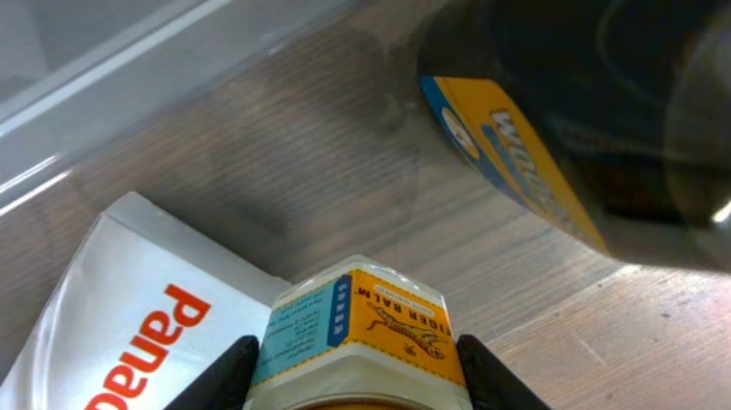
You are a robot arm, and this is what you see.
Q1. Does the point at (202, 255) sit beyond the 2 inches mark from the camera?
A1. Yes.

Q2. From the camera, how far is the point at (50, 58)? In inches, please.
A2. 4 inches, roughly.

Q3. Answer this for the image: the point at (491, 6) closer to the camera than the point at (123, 309)?
A3. Yes.

Q4. How do the point at (448, 336) and the point at (369, 388) compare, which is closer to the camera?
A4. The point at (369, 388) is nearer the lens.

Q5. Guess how far the point at (484, 164) is from the lens. In inches, please.
A5. It's roughly 4 inches from the lens.

Q6. Tell me how far it is between the point at (123, 309) and the point at (369, 388). In inches, please.
A6. Estimated: 3 inches.

